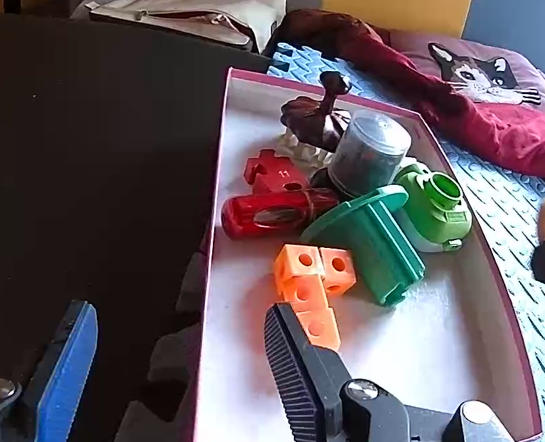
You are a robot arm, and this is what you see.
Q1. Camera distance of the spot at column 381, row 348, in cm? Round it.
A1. Around 21 cm.

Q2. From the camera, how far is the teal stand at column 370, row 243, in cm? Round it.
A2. Around 22 cm.

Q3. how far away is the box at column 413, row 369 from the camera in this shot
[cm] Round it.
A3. Around 20 cm.

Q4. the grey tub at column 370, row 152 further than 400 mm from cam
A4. No.

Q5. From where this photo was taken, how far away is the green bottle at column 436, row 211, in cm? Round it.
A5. Around 25 cm.

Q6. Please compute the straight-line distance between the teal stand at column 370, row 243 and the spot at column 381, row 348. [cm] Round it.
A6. Around 6 cm.

